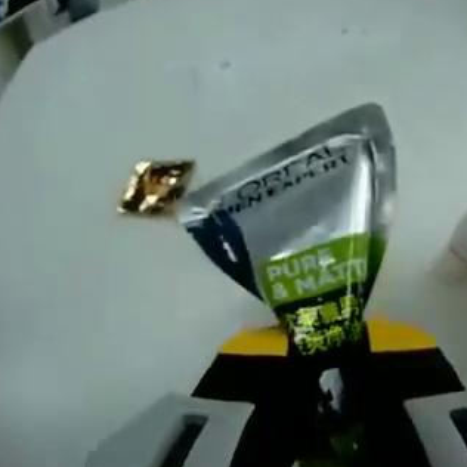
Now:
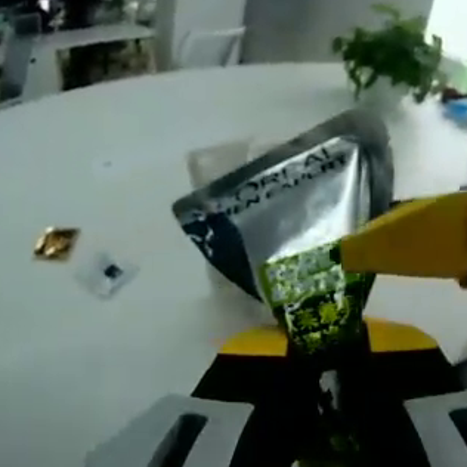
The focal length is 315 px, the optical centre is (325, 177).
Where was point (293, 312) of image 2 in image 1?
moved
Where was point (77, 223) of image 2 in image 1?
[187, 152]
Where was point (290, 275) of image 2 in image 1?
moved
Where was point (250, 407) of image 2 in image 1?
on the gripper
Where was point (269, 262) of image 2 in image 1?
moved
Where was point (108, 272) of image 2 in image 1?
hidden
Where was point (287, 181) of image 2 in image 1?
moved
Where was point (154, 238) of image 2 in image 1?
hidden
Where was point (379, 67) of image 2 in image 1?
out of view
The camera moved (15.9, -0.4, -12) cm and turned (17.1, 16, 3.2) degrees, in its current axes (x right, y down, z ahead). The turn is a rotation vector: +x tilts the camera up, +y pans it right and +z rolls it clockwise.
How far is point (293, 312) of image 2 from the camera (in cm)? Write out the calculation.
Same point in image 1: it moved, so can't triangulate
Depth by eye ≈ 9.1 cm
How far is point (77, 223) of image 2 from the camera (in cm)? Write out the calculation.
Same point in image 1: (187, 152)
Lens distortion: too large to triangulate
Depth by eye ≈ 35.5 cm
